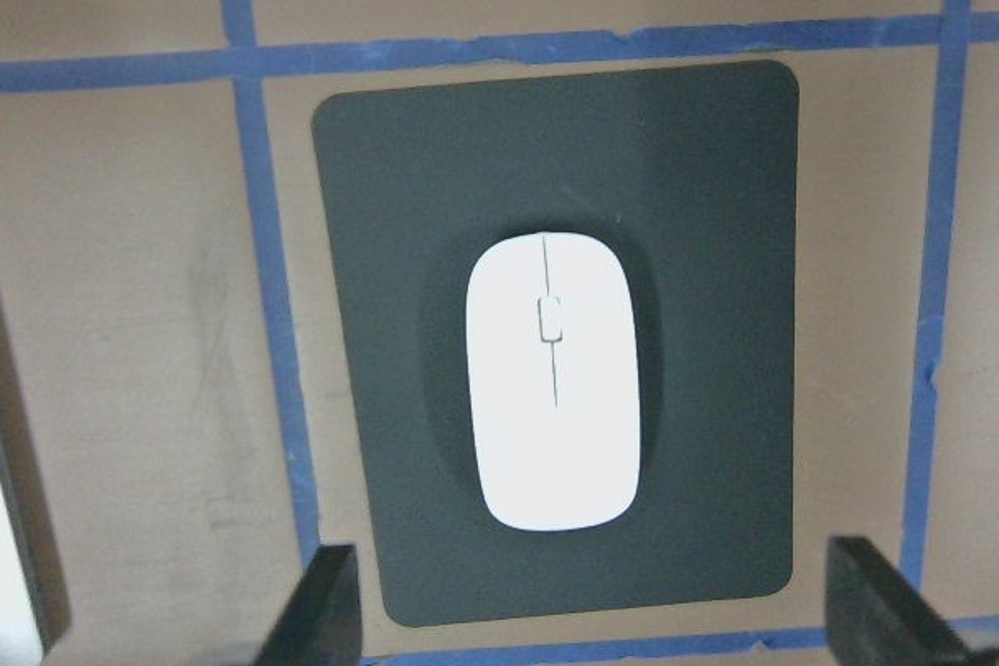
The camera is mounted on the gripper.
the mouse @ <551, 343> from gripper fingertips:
4.1 inches
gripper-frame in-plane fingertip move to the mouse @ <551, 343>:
0.2 inches to the left / 1.0 inches up
